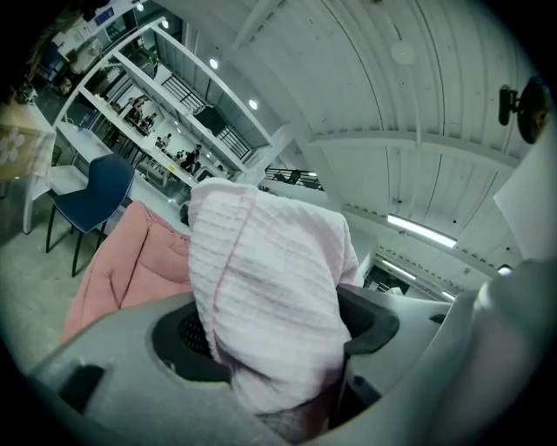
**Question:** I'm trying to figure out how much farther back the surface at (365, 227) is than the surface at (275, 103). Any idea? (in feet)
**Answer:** 5.9 feet

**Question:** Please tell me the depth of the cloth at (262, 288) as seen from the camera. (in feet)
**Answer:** 0.2 feet

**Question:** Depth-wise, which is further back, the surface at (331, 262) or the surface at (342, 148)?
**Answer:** The surface at (342, 148)

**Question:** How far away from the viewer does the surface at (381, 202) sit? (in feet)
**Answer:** 7.3 feet

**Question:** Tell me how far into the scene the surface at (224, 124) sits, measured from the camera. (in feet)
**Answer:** 3.3 feet

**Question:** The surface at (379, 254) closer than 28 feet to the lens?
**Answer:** Yep

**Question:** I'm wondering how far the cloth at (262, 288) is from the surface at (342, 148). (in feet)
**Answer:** 8.1 feet

